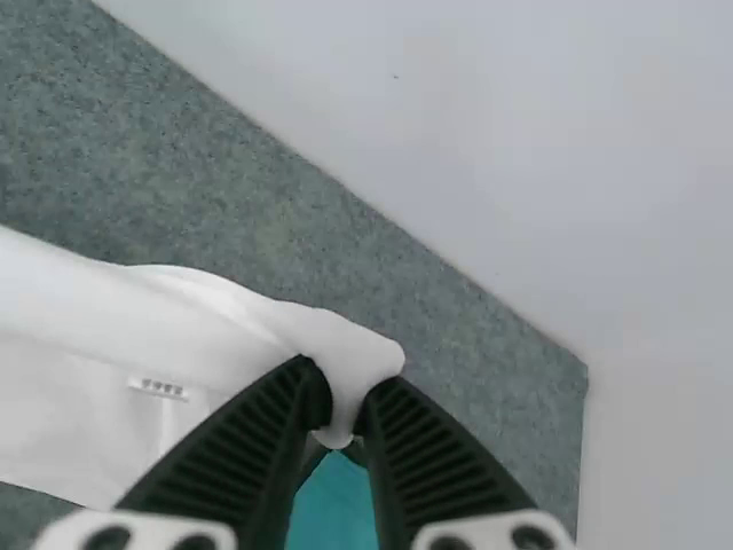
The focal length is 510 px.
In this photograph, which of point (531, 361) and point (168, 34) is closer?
point (168, 34)

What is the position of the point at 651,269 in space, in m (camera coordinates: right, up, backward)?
(0.270, 0.006, -0.514)

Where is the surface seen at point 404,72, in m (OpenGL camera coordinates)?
(0.021, 0.162, -0.414)

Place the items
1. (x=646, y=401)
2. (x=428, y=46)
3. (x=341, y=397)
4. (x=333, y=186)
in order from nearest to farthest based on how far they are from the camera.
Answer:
(x=341, y=397), (x=428, y=46), (x=333, y=186), (x=646, y=401)

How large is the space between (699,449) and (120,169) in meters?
0.552

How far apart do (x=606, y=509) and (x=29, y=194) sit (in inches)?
22.54

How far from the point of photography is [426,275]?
1.723 ft

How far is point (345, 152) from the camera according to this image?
499mm

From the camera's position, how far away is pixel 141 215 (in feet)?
1.229

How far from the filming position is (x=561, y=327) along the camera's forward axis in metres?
0.609

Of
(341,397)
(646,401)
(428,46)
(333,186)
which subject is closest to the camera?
(341,397)

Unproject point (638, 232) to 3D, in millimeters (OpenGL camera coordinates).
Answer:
(242, 40, -481)

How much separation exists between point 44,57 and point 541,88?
14.39 inches

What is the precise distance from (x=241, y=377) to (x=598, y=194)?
16.11 inches

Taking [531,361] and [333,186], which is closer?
[333,186]

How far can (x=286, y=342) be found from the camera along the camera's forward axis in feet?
0.452

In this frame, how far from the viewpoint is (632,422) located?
548mm

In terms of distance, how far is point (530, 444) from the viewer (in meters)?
0.534

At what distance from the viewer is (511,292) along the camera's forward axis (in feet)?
1.927

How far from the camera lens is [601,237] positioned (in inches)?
19.68

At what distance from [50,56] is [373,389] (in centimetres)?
39.3

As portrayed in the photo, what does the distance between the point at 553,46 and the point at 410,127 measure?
133 millimetres

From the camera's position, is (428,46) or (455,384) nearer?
(428,46)
